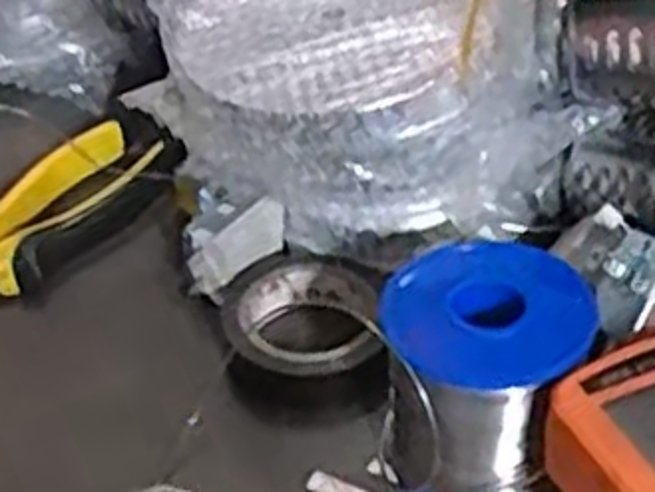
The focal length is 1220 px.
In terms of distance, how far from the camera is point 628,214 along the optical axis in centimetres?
43.0

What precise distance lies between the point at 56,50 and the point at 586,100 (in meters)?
0.273

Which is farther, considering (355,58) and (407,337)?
(355,58)

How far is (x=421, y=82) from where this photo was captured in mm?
412

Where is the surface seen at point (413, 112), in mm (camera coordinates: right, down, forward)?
(30, -46, 417)

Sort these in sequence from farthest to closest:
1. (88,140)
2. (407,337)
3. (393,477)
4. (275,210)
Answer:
1. (88,140)
2. (275,210)
3. (393,477)
4. (407,337)

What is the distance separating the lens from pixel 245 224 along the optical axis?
0.471 meters

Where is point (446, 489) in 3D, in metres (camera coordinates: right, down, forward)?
(0.037, 0.075, 0.376)

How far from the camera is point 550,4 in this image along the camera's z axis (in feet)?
1.351

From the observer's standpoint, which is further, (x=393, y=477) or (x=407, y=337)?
(x=393, y=477)

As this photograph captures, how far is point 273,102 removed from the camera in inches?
16.52

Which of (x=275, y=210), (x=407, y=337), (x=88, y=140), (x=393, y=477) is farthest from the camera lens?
(x=88, y=140)

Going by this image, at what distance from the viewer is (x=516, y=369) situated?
0.350 metres

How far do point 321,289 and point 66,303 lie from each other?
0.103m

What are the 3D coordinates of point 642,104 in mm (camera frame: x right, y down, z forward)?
(111, -50, 424)

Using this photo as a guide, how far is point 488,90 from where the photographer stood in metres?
0.414

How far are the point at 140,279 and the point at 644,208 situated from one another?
20.5 centimetres

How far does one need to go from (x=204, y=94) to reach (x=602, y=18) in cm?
14.0

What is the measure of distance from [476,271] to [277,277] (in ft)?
0.316

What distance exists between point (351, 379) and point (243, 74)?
11.3 cm

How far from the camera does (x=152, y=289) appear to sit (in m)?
0.498

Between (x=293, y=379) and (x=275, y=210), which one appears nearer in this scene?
(x=293, y=379)

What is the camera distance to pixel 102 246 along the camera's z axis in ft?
1.654
